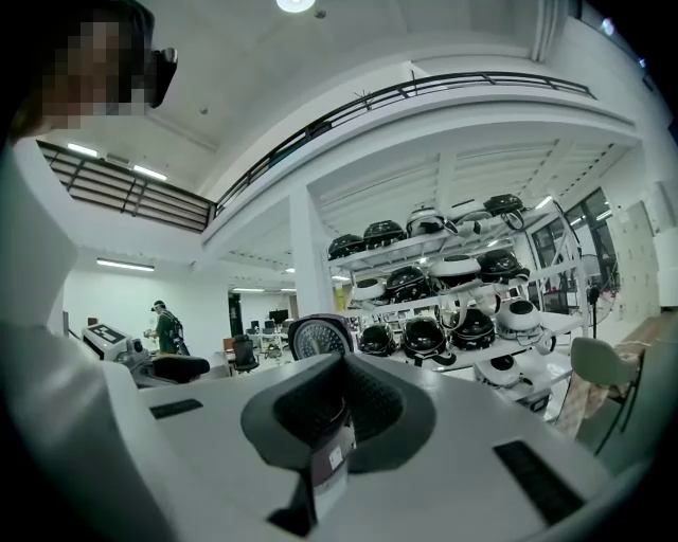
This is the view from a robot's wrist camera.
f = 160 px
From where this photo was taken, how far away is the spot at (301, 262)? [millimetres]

about 1299 millimetres

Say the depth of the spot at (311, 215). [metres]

about 1.386 metres

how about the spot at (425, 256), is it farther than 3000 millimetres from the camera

no

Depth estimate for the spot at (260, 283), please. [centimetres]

about 546.5 centimetres

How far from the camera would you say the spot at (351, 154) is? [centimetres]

about 121.7 centimetres

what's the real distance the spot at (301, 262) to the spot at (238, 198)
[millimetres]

about 1471 millimetres

